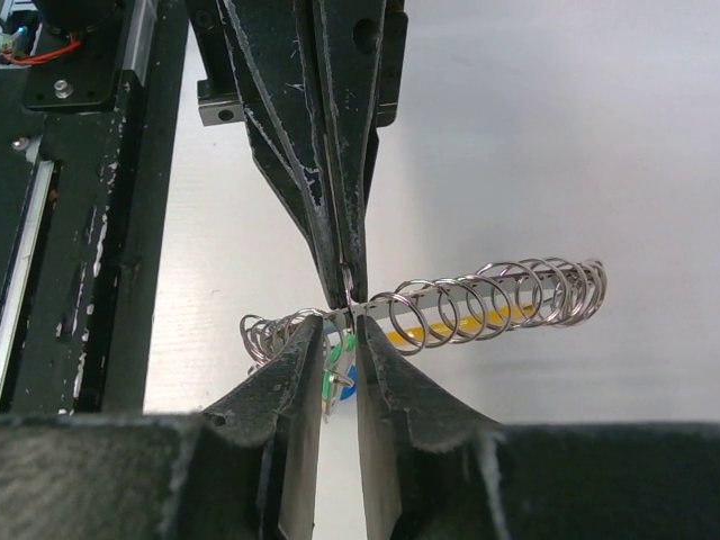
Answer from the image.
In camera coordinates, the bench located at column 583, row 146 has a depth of 36.2cm.
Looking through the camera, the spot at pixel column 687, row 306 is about 31.4cm away.
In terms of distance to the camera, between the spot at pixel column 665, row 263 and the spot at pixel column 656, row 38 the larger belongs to the spot at pixel column 656, row 38.
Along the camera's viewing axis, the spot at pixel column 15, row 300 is 31.0cm out.
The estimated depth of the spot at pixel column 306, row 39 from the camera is 13.6cm.
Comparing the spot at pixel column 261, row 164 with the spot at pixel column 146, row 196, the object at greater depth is the spot at pixel column 146, row 196.
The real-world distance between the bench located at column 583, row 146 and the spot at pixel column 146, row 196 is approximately 32.5cm.
